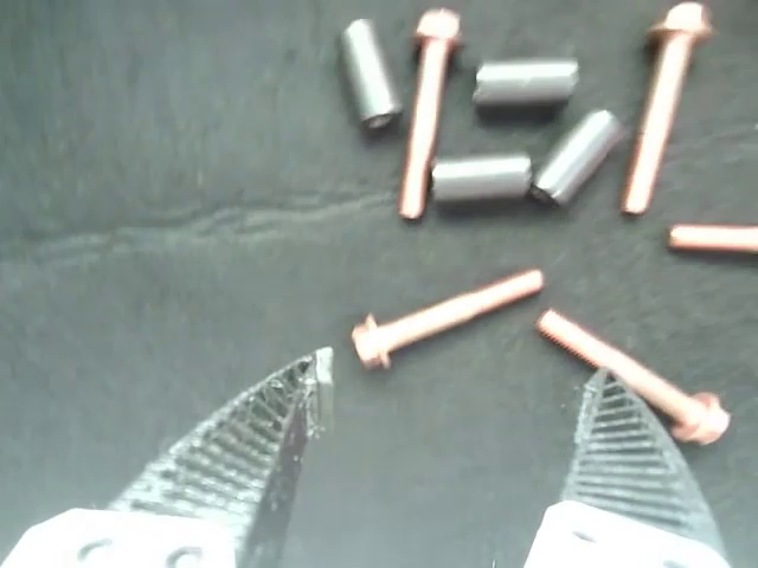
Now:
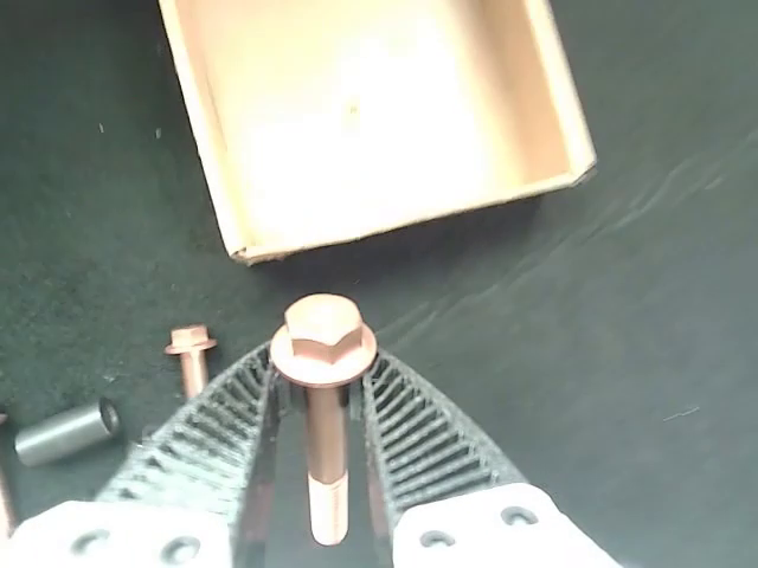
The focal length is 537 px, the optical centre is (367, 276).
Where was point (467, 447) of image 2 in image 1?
on the gripper
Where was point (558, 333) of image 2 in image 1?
out of view
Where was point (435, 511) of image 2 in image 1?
on the gripper
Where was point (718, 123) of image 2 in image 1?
out of view
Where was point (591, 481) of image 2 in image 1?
out of view
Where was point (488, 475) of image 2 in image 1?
on the gripper
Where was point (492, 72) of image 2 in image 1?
out of view
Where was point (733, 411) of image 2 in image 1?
out of view
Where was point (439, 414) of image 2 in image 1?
on the gripper
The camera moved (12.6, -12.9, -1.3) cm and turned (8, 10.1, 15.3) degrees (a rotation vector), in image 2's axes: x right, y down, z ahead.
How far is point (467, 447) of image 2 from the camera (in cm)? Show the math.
Same point in image 1: it moves with the camera, so can't triangulate
Depth ≈ 9.2 cm
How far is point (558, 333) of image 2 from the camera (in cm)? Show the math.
Same point in image 1: out of view, so can't triangulate
Depth ≈ 25.9 cm
